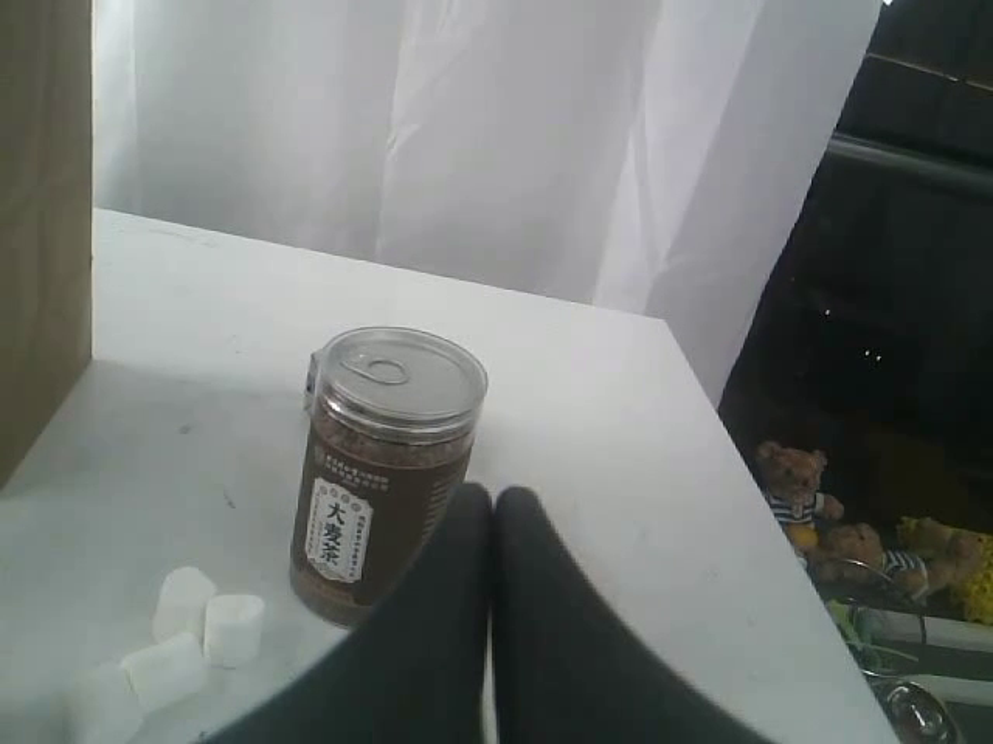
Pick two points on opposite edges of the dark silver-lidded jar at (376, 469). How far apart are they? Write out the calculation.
Actual span ≈ 14.0 cm
Opposite edges: (339, 624), (411, 329)
Span in pixels = √((411 - 339)² + (624 - 329)²) = 304 px
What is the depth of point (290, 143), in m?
0.77
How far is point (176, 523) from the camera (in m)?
0.39
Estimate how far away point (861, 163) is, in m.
1.36
